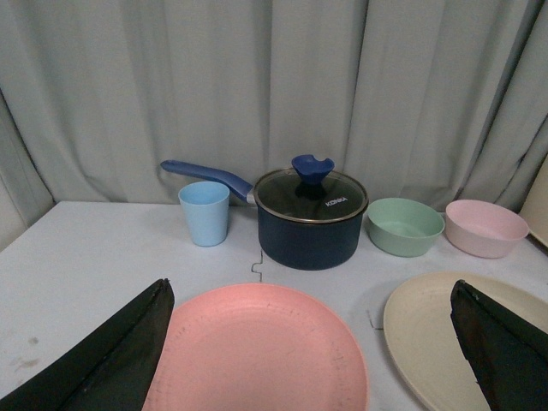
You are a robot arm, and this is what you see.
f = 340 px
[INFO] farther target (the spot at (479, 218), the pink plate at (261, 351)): the spot at (479, 218)
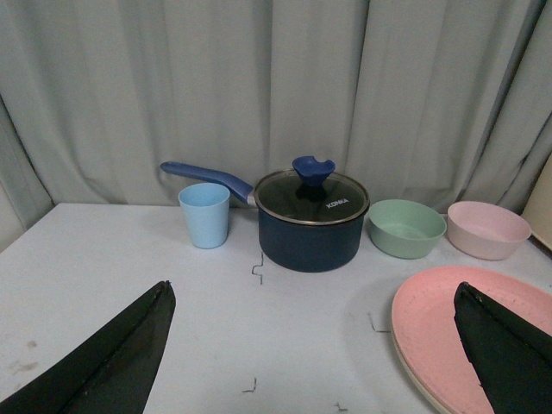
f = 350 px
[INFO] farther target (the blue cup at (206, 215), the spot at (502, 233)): the spot at (502, 233)
